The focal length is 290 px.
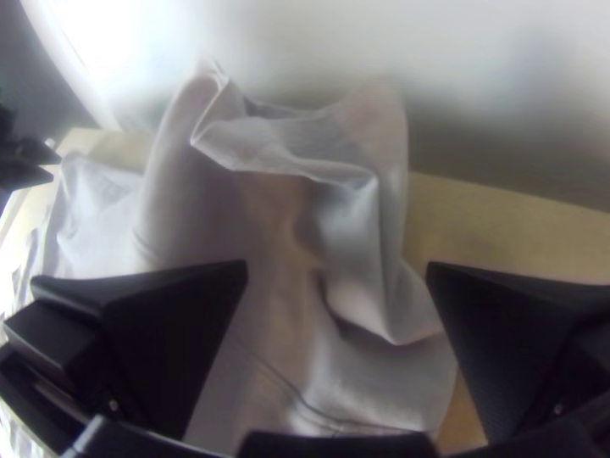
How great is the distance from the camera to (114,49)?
1.804 feet

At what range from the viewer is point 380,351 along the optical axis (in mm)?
117

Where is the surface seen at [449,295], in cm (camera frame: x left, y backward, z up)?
(-4.7, -8.6, -2.3)

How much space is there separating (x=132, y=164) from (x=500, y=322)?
0.338 m

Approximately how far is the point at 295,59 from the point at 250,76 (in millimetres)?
109

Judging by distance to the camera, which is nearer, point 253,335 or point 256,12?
point 253,335

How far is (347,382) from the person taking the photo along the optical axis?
0.117 meters

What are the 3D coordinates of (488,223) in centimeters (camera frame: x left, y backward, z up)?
(-9.3, -12.8, 0.1)

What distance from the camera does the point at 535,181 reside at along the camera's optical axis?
0.329m

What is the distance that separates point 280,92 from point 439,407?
1.540 ft

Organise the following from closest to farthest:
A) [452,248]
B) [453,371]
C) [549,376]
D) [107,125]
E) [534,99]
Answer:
[549,376] → [453,371] → [452,248] → [534,99] → [107,125]

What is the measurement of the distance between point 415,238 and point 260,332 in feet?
0.297

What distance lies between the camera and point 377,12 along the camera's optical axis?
24.6 centimetres

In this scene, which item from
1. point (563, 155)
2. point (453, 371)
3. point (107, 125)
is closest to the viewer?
point (453, 371)

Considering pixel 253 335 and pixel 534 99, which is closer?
pixel 253 335

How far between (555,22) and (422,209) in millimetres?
250

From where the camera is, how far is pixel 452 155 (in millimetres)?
380

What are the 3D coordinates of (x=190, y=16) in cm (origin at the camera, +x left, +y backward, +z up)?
(20.7, -36.3, 34.2)

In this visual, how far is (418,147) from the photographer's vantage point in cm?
40.3

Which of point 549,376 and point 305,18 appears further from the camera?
point 305,18

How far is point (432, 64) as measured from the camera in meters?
0.274

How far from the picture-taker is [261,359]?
0.134 metres

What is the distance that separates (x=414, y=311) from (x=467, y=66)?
290 mm
